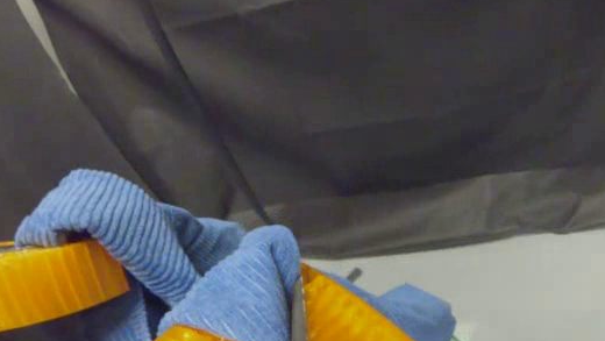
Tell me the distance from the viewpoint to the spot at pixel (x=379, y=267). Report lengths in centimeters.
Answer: 127 centimeters
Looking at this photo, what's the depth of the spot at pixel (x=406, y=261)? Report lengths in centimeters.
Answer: 125 centimeters
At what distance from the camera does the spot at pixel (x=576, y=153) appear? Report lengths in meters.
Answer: 0.87 meters
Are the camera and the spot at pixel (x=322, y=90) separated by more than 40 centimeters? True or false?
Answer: True
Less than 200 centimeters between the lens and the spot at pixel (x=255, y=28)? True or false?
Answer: True
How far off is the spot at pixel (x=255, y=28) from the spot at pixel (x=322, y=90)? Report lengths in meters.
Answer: 0.20 meters
